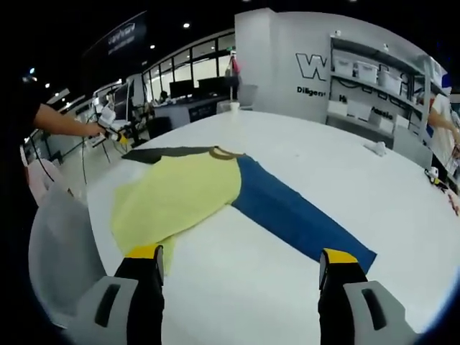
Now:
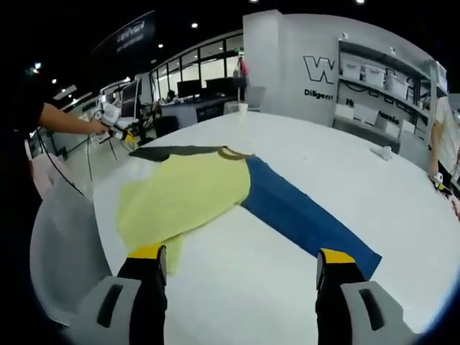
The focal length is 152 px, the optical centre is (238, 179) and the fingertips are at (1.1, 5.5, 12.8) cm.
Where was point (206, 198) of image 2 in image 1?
[197, 199]
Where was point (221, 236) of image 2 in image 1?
[213, 237]
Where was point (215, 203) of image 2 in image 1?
[206, 203]
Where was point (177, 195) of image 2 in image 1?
[168, 197]
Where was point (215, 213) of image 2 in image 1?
[206, 213]
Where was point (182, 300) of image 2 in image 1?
[178, 300]
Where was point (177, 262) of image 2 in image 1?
[170, 263]
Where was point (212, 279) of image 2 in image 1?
[205, 280]
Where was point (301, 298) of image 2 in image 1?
[296, 297]
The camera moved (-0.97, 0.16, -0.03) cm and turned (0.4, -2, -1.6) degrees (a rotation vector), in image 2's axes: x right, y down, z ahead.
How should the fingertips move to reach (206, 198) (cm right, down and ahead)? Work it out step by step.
Same point in image 1: (197, 199)
Lens distortion: small
Without the rotation = (197, 199) rotated by (-0.4, 2, 1.6) degrees = (202, 199)
Disparity in x = 202 − 206 = -4 px, too small to triangulate
Estimated depth ≈ 33.2 cm
Right of the camera = (x − centre x) × depth ÷ focal length = (206 − 238) × 33.2 ÷ 152 = -7.0 cm
Down from the camera = (y − centre y) × depth ÷ focal length = (198 − 179) × 33.2 ÷ 152 = 4.2 cm
From the fingertips = (right, down, depth) − fingertips = (-7.0, 4.2, 33.2) − (1.1, 5.5, 12.8) = (-8.1, -1.3, 20.4) cm
If I closed now, would that point be between the fingertips? no
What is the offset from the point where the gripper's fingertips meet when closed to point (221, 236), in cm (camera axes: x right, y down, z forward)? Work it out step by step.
Same point in image 1: (213, 237)
Lens distortion: small
Without the rotation = (213, 237) rotated by (-0.4, 2, 1.6) degrees = (217, 237)
Disparity in x = 217 − 221 = -4 px, too small to triangulate
Estimated depth ≈ 25.5 cm
Right of the camera ≈ -3.0 cm
Down from the camera ≈ 10.1 cm
From the fingertips = (right, down, depth) − fingertips = (-3.0, 10.1, 25.5) − (1.1, 5.5, 12.8) = (-4.1, 4.6, 12.7) cm
If I closed now, would that point be between the fingertips? no
